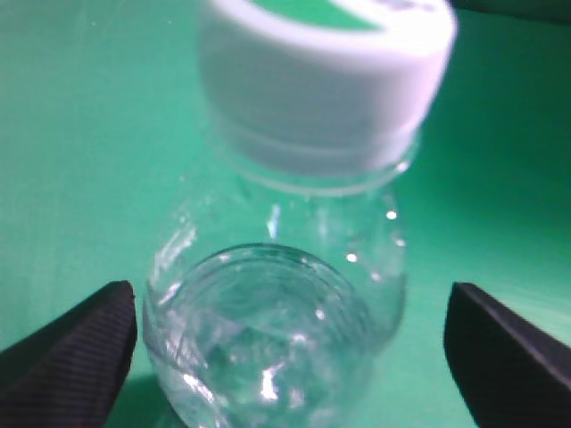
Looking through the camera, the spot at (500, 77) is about 40.7 cm away.
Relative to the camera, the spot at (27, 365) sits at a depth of 7.8 cm.
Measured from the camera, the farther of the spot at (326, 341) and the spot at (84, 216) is the spot at (84, 216).
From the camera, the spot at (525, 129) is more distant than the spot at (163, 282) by 12.5 cm.
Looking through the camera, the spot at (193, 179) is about 28.3 cm away.
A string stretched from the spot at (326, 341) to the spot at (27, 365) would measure 15.3 cm.
